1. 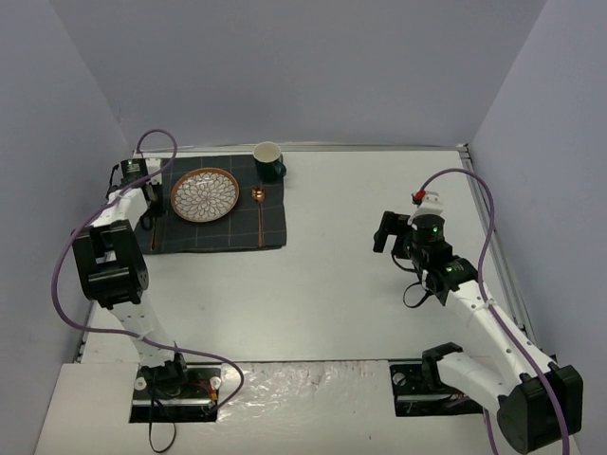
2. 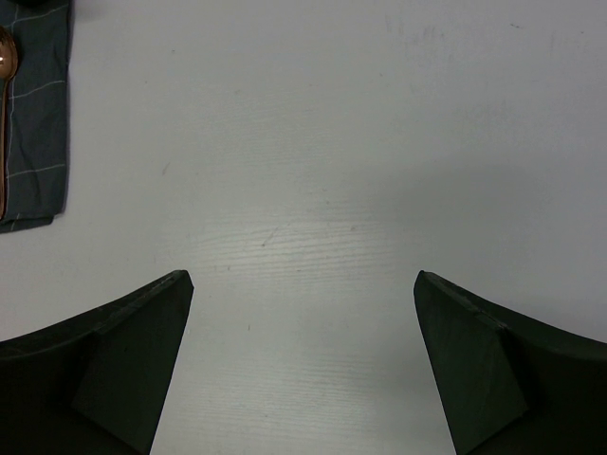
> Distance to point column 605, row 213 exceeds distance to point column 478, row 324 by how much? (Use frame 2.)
16.5 cm
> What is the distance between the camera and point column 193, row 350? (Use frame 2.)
31.0 cm
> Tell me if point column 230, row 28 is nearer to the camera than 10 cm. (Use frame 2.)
no
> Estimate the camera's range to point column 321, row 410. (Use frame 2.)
28.0 cm
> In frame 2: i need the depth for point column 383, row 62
31.0 cm
